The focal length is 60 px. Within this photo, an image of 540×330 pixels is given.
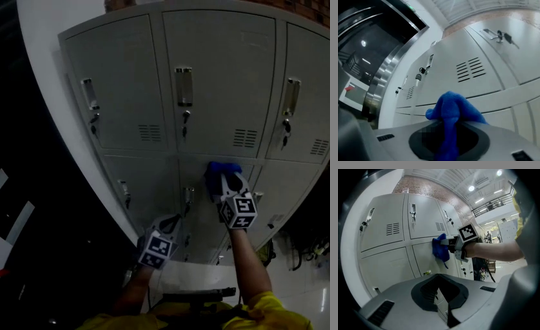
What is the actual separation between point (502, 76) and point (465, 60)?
0.343 ft

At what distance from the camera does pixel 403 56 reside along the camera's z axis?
0.624 m

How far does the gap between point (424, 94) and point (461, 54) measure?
182 millimetres

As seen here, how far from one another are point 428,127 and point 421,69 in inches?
8.95

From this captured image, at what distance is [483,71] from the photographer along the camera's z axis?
11.1cm

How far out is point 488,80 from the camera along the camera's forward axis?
0.094 metres

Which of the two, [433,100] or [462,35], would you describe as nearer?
[433,100]

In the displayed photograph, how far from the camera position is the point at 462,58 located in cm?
17.4

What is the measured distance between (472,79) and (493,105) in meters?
0.069

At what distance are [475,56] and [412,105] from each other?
0.289m

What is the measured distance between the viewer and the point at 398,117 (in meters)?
0.319

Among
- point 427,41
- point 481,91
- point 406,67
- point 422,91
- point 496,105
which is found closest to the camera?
point 496,105

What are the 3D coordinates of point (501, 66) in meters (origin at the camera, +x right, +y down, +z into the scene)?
(0.126, -0.036, 0.088)

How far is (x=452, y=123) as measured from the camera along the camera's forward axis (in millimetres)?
84

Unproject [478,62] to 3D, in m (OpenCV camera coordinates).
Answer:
(0.094, -0.047, 0.130)

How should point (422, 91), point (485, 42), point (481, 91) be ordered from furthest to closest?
1. point (422, 91)
2. point (485, 42)
3. point (481, 91)

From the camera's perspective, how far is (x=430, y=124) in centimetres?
6.9

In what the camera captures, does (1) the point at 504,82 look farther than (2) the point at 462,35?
No

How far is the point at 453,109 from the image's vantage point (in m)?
0.091

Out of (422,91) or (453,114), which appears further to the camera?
(422,91)

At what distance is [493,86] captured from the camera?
8.4 centimetres

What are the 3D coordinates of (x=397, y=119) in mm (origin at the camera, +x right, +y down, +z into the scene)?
(-272, 232, 315)

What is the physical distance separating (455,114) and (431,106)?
9.1 cm
